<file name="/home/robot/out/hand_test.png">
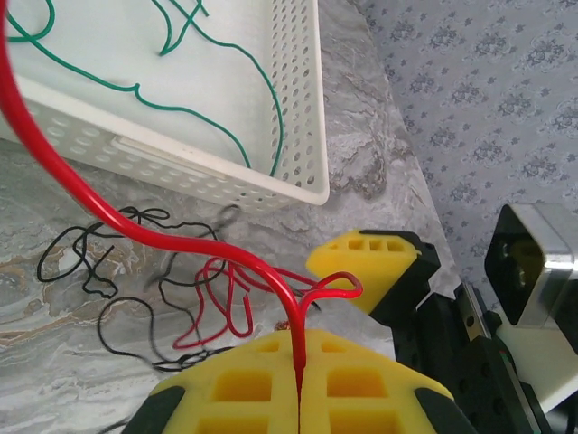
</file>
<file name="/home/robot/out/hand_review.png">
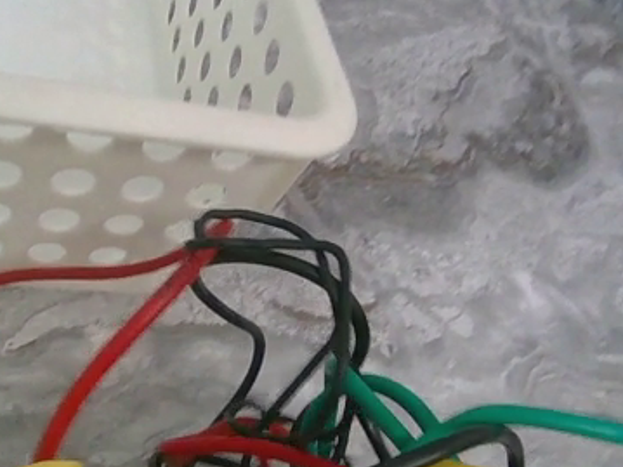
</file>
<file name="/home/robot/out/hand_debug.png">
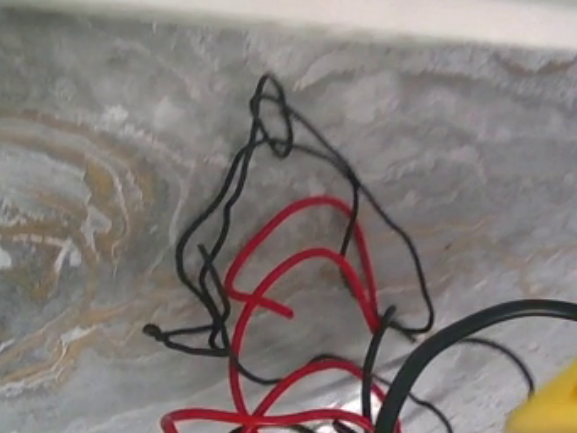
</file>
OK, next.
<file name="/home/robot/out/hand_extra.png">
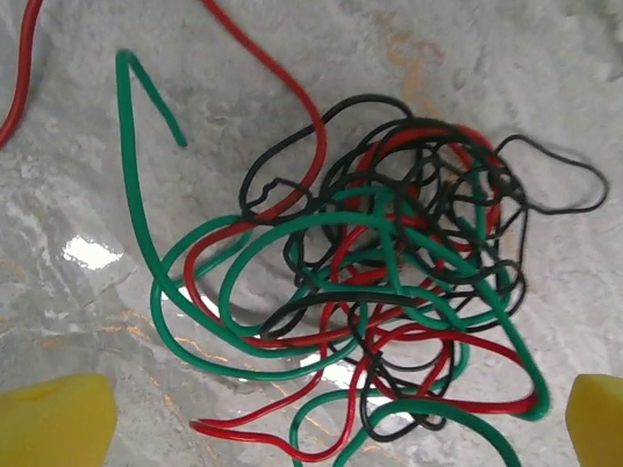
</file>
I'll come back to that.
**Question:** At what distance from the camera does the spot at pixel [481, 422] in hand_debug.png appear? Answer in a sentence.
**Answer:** The spot at pixel [481, 422] in hand_debug.png sits about 9.7 inches away.

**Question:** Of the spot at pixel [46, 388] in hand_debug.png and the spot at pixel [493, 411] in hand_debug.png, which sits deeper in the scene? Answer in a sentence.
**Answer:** The spot at pixel [493, 411] in hand_debug.png is the farther one.

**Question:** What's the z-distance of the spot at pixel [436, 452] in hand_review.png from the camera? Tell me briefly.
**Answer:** Roughly 3.5 inches from the viewpoint.

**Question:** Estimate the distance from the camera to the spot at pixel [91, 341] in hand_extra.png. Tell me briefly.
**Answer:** Looks like 6.6 inches.

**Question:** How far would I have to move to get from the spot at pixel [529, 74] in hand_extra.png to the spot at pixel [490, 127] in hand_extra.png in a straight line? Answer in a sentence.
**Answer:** That's roughly 1.0 inches.

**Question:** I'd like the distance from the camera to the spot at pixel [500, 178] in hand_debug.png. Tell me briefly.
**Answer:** Around 9.6 inches.

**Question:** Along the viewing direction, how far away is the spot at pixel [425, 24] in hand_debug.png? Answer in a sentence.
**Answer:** That's 5.4 inches.

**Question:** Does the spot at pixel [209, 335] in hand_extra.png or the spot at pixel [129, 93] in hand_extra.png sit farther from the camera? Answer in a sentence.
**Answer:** The spot at pixel [209, 335] in hand_extra.png is deeper.

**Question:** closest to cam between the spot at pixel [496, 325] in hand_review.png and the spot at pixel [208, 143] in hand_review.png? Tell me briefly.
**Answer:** The spot at pixel [208, 143] in hand_review.png, I think.

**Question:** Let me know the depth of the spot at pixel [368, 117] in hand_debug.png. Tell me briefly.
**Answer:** 8.9 inches.

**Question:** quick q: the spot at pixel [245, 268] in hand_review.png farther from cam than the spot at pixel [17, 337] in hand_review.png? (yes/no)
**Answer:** yes

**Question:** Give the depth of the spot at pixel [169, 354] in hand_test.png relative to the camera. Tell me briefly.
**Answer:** Depth: 9.7 inches.

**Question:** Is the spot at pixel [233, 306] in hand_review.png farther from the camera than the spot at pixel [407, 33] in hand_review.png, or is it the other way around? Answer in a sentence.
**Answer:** The spot at pixel [407, 33] in hand_review.png lies farther out.

